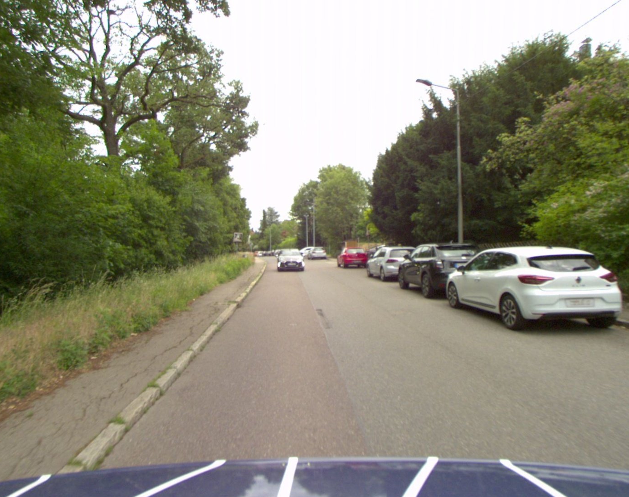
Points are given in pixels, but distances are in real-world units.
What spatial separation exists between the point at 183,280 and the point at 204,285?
2337 millimetres

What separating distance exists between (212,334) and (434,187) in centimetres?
1325

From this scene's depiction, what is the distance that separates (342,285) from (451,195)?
5841mm

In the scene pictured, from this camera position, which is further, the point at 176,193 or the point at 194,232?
the point at 194,232

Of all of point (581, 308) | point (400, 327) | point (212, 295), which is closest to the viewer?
point (581, 308)

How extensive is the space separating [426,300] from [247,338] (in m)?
5.91

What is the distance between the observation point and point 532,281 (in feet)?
22.6

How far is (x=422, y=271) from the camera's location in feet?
39.0

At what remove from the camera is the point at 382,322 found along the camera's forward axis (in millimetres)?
8801

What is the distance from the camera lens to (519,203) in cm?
1697

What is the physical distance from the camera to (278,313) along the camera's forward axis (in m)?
10.3

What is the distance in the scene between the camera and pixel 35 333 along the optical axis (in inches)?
235

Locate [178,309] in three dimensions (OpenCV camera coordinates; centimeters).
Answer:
(-344, 155, 1022)

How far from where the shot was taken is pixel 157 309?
871cm

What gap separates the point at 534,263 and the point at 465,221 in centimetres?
1105

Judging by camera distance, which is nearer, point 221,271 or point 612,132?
point 612,132

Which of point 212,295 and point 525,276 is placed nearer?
point 525,276

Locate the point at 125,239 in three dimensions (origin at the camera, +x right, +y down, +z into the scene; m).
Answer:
(-6.76, -0.31, 14.40)

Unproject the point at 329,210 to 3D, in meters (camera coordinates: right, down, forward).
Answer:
(1.70, -4.51, 49.25)

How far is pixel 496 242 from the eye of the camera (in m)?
17.6

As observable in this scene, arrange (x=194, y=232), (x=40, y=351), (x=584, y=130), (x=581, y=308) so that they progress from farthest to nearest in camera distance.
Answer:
(x=194, y=232) → (x=584, y=130) → (x=581, y=308) → (x=40, y=351)

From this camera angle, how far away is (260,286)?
17331mm

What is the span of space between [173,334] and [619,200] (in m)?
9.94
